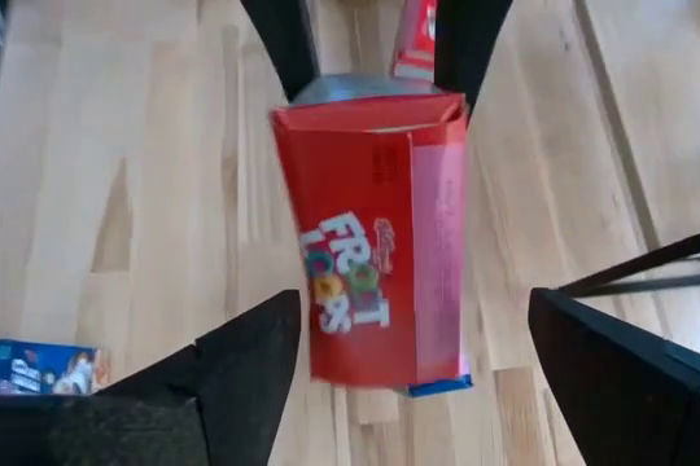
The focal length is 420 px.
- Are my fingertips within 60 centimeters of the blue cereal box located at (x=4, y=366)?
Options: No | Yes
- Yes
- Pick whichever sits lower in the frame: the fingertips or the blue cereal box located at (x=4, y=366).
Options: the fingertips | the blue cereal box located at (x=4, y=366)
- the blue cereal box located at (x=4, y=366)
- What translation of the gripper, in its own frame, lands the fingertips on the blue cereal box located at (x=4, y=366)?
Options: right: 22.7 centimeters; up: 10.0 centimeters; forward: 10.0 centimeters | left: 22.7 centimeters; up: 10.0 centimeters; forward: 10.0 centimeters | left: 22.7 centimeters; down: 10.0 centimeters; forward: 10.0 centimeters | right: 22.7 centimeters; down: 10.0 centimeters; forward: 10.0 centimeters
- left: 22.7 centimeters; down: 10.0 centimeters; forward: 10.0 centimeters
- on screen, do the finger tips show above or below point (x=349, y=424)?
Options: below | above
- above
